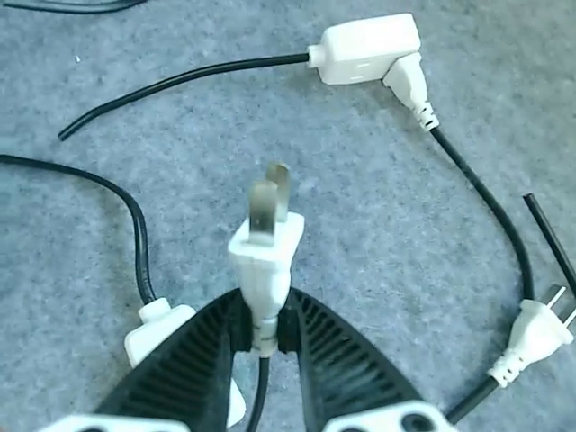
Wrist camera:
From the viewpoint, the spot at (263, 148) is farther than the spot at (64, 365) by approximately 4.1 cm.
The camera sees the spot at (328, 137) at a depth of 21.2 cm.
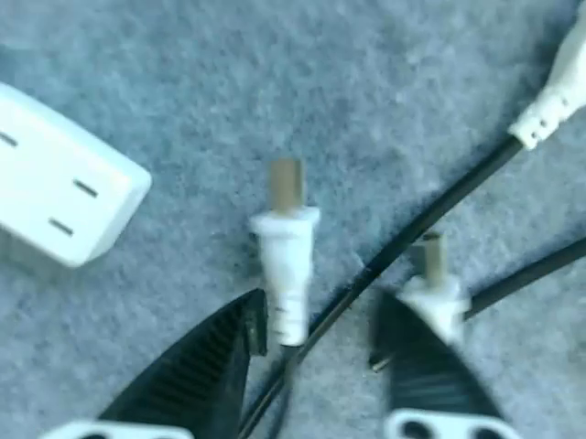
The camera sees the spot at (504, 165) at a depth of 12.5 cm.
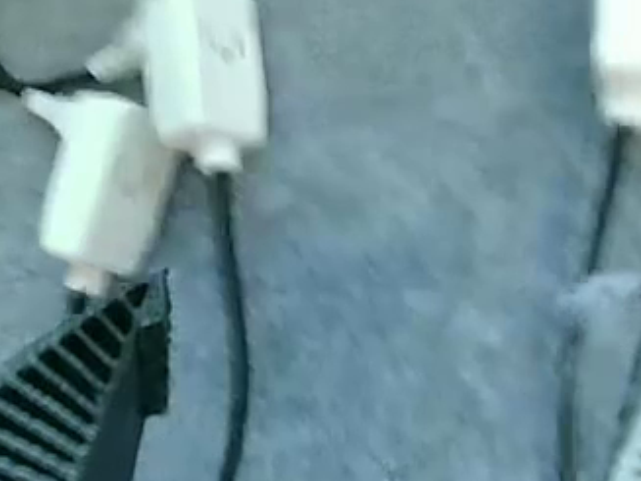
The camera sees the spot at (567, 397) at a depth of 22.2 cm.
